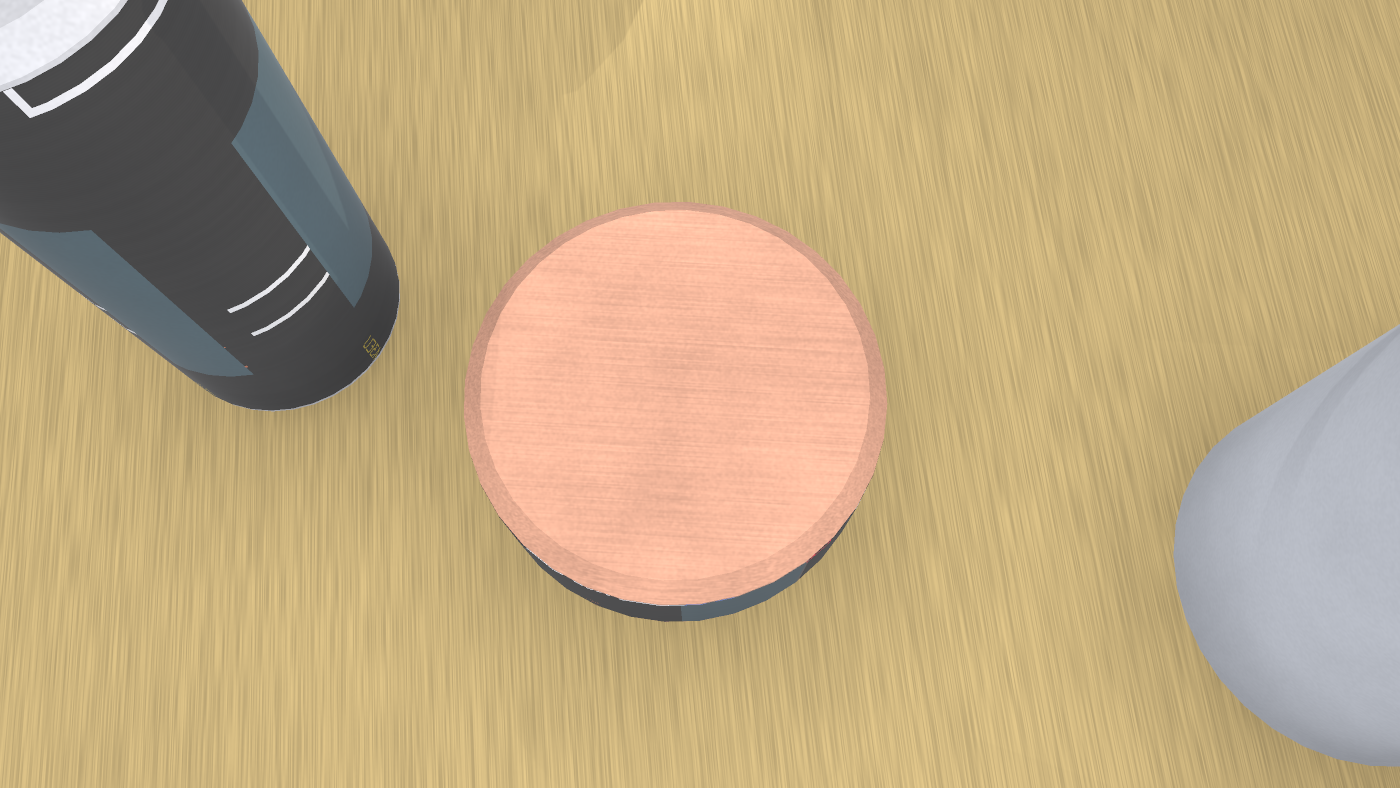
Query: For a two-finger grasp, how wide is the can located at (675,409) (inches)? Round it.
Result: About 3 inches.
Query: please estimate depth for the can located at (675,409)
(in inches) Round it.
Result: About 9 inches.
